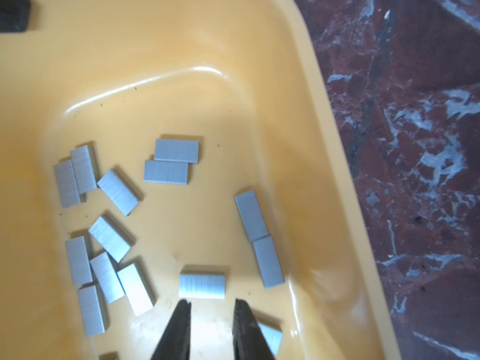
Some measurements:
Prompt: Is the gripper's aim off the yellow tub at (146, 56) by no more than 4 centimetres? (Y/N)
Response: N

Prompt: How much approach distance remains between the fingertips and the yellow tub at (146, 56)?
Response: approx. 9.2 centimetres

